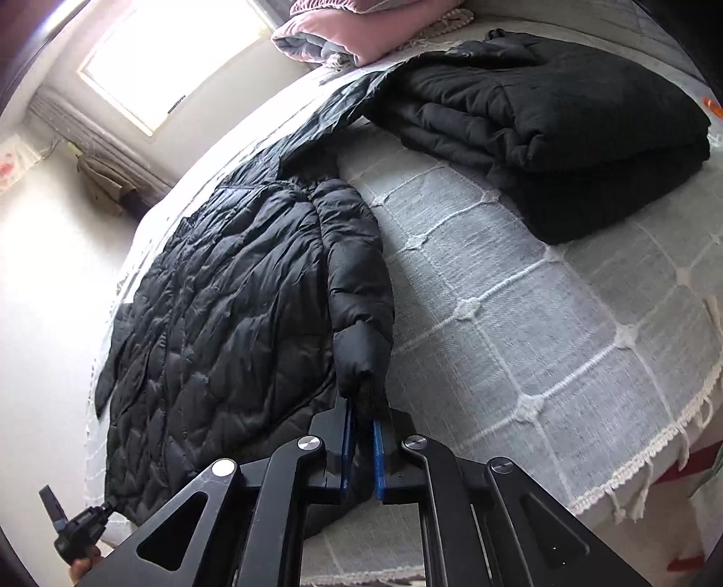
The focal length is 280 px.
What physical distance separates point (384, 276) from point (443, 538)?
0.449 feet

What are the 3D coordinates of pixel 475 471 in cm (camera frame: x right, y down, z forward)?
(3.2, 4.5, 6.6)

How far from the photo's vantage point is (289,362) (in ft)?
0.557

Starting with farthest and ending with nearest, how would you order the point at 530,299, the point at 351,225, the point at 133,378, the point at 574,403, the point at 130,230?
the point at 130,230, the point at 133,378, the point at 351,225, the point at 530,299, the point at 574,403

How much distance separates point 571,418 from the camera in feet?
0.339

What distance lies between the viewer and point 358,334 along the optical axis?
121 millimetres

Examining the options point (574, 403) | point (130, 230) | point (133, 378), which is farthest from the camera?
point (130, 230)

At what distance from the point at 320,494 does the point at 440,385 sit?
0.094 metres

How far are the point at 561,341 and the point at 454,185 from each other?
0.150 m

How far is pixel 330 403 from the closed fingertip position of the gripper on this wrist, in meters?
0.036

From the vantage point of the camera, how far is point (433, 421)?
0.134m

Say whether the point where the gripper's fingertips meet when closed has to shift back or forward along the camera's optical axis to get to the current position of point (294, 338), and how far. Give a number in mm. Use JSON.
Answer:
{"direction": "forward", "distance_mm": 45}

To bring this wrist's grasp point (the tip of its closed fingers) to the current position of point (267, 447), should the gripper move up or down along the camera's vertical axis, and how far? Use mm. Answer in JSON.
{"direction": "down", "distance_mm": 53}

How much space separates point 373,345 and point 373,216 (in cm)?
13.8

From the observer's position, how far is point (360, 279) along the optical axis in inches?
5.95

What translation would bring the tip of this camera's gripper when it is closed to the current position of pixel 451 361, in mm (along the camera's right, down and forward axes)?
(47, -11, 16)

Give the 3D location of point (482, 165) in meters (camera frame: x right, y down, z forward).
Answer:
(0.087, -0.108, 0.168)

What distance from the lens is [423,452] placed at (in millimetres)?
71

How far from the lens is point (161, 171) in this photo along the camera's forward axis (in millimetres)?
1778

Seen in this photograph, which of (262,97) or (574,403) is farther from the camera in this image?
(262,97)

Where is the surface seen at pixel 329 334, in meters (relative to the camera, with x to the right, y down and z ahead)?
(-0.020, 0.012, 0.170)

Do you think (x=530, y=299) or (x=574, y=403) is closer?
(x=574, y=403)

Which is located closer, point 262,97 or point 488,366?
point 488,366

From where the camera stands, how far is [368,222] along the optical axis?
8.14 inches

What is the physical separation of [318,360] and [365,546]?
0.405 ft

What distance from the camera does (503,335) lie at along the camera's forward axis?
0.456 feet

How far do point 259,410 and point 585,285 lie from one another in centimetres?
22.1
